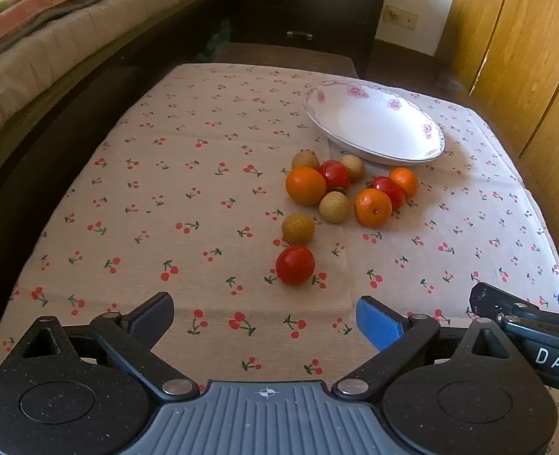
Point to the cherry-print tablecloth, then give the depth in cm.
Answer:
[188,208], 24.9 cm

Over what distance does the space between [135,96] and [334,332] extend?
1.370 ft

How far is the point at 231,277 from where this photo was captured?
0.703 ft

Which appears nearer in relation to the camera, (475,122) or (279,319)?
(279,319)

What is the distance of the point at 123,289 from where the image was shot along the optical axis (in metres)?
0.194

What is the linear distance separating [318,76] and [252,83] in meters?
0.113

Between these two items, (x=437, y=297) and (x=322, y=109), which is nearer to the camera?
(x=437, y=297)

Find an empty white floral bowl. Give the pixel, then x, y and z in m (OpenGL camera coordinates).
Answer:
[373,124], at (0.125, 0.136, -0.368)

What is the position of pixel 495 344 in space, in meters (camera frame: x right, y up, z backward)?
(0.068, -0.036, -0.070)

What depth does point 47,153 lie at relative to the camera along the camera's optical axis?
225 millimetres

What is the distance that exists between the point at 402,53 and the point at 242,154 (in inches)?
52.32

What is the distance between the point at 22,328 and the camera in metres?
0.152

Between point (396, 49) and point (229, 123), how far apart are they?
4.194ft

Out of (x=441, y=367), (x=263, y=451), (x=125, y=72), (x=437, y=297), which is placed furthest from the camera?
(x=125, y=72)

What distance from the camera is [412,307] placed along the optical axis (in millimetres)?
216

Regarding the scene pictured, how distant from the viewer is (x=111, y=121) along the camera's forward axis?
33.2 centimetres

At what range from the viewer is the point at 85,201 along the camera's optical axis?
235mm

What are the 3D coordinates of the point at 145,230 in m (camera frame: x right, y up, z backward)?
(-0.108, -0.002, -0.227)

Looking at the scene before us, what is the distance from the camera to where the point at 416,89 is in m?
1.106
